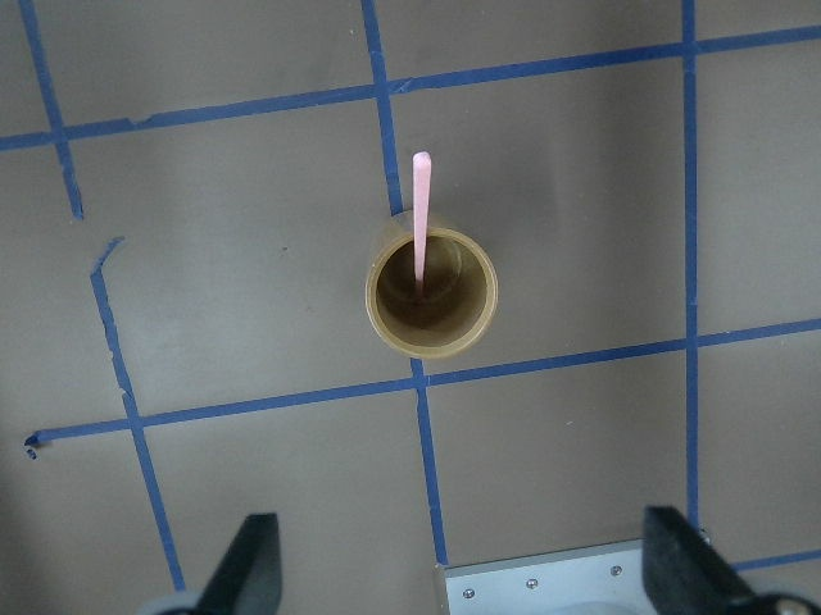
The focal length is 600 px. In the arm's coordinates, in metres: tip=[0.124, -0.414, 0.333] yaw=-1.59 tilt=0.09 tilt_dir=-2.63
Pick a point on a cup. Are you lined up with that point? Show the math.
Cup: at (443, 323)
Spot straight below the gripper: (410, 306)
Error right in the image ~ 0.022 m
Error up in the image ~ -0.005 m
Image right, in the arm's axes = (cos(yaw), sin(yaw)) = (cos(-1.59), sin(-1.59)) = (-0.019, -1.000)
Image up, in the arm's axes = (-sin(yaw), cos(yaw)) = (1.000, -0.019)
Move = error right * image right + error up * image up = 0.022 * (-0.019, -1.000) + (-0.005) * (1.000, -0.019) = (-0.005, -0.022) m
New position = tip + move = (0.124, -0.414) + (-0.005, -0.022) = (0.119, -0.436) m
Distance to move = sqrt((-0.005)**2 + (-0.022)**2) = 0.023 m
Lined up (within 0.02 m)? 0.023 >= 0.02, so no
